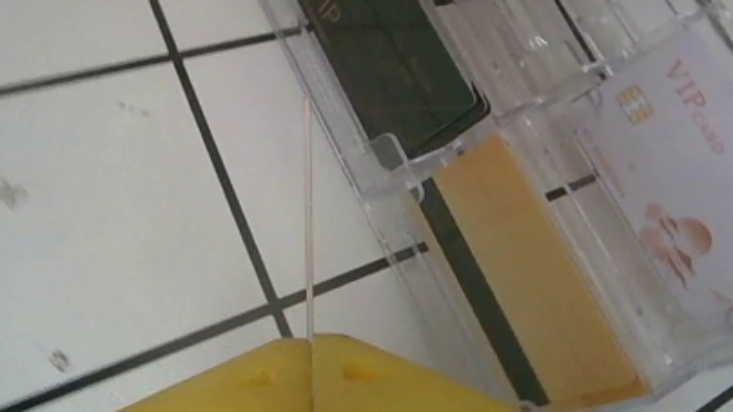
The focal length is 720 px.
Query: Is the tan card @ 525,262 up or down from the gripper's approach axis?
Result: Down.
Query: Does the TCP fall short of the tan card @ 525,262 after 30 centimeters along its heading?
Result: No.
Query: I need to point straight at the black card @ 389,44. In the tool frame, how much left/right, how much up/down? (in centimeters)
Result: Right by 3.1 centimeters, down by 2.2 centimeters.
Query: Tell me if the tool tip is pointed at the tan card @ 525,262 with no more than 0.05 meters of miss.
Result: No.
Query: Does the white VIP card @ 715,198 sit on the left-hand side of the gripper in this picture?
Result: No.
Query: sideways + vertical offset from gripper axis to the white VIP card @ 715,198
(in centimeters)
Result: Right by 12.8 centimeters, down by 5.0 centimeters.
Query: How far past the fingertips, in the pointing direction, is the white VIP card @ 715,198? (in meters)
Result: Around 0.119 meters.
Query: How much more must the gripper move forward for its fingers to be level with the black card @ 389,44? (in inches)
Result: Around 7.1 inches.
